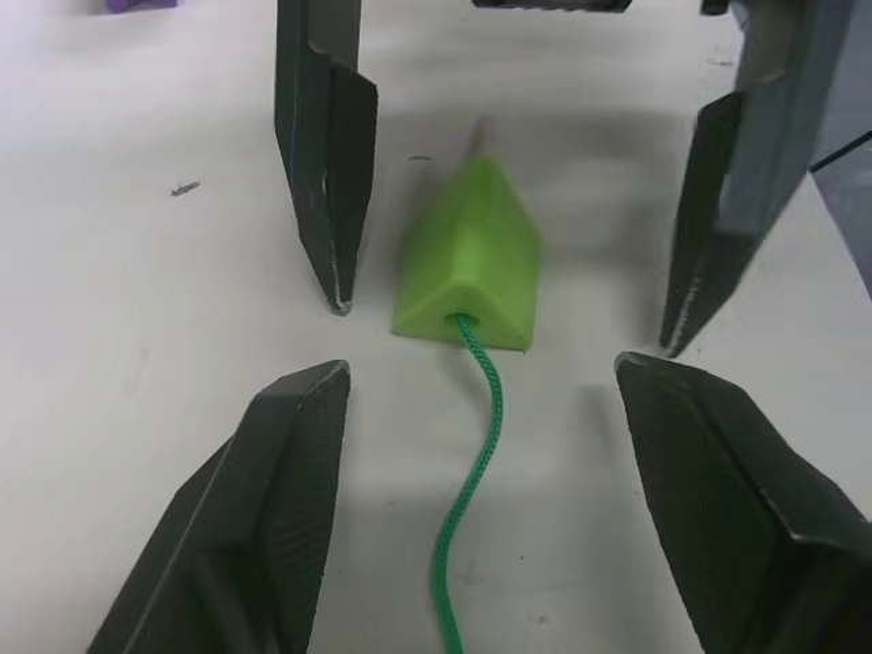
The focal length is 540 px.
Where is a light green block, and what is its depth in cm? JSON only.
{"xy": [473, 245], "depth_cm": 10.5}
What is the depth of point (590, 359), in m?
0.116
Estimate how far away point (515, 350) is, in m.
0.117
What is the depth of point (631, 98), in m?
0.151
